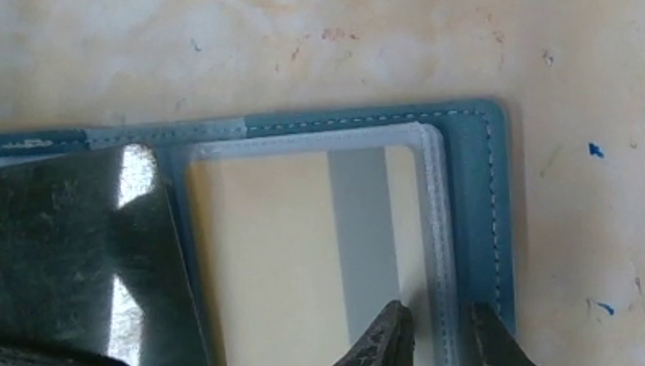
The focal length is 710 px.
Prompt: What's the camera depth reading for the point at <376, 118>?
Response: Roughly 6.2 inches.

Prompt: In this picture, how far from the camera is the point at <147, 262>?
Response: Roughly 6.8 inches.

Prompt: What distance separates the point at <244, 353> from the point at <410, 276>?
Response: Roughly 1.8 inches.

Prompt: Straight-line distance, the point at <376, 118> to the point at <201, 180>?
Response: Roughly 1.7 inches.

